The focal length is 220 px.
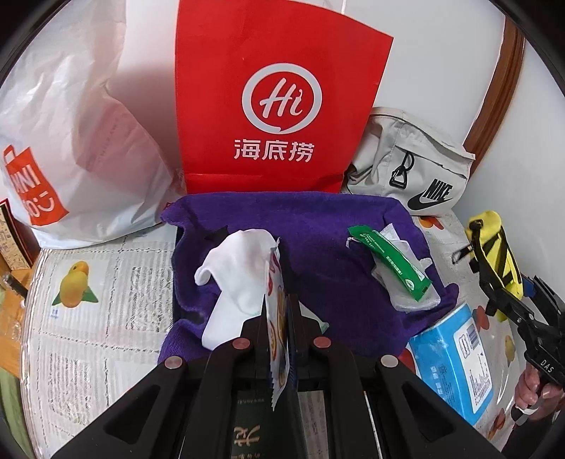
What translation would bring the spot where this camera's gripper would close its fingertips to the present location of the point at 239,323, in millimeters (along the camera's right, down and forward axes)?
(-31, 27, 31)

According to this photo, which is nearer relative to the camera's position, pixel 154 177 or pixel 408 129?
pixel 154 177

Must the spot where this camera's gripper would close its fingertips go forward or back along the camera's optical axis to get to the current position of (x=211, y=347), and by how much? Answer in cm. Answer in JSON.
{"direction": "forward", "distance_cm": 2.1}

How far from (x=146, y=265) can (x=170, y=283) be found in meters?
0.042

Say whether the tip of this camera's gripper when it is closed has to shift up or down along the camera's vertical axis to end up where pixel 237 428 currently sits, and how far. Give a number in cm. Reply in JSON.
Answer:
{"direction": "down", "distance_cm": 8.1}

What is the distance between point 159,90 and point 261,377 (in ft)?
1.178

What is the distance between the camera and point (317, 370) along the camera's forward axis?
0.231ft

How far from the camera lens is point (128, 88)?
197 millimetres

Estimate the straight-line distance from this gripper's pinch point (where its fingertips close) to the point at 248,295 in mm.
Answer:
41

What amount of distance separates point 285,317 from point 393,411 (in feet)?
0.223

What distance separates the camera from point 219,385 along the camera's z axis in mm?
57

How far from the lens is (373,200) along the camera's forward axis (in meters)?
0.314

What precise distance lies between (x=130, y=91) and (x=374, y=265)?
43.6cm

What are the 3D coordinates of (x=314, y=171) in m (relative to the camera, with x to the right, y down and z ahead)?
(0.046, -0.098, 0.275)

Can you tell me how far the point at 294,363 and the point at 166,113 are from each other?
0.354 m

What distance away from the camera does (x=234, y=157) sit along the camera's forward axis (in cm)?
24.0

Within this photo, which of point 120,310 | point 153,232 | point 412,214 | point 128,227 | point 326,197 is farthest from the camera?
point 412,214

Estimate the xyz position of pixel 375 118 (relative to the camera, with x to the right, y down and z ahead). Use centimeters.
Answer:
(14.5, -19.2, 26.3)

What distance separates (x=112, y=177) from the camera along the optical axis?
0.156 metres

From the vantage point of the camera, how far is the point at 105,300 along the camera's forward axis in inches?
7.09

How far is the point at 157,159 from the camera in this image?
21.7 cm

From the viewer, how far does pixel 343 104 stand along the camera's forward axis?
20.2 cm

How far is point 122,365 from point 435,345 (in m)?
0.325

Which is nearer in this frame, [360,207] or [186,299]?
[186,299]

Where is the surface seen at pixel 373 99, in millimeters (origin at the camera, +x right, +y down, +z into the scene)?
(113, -174, 198)

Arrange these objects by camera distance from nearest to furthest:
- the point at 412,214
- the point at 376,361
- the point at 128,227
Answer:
the point at 376,361, the point at 128,227, the point at 412,214

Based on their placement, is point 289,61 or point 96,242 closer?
point 289,61
